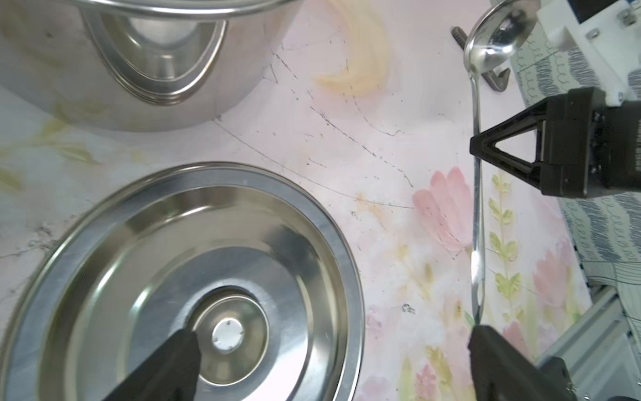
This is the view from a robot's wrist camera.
the point at x=396, y=22 depth value: 41 cm
excess range of the point at x=229, y=158 relative to the point at x=274, y=27: 11 cm
the point at x=414, y=313 distance from lens: 36 cm
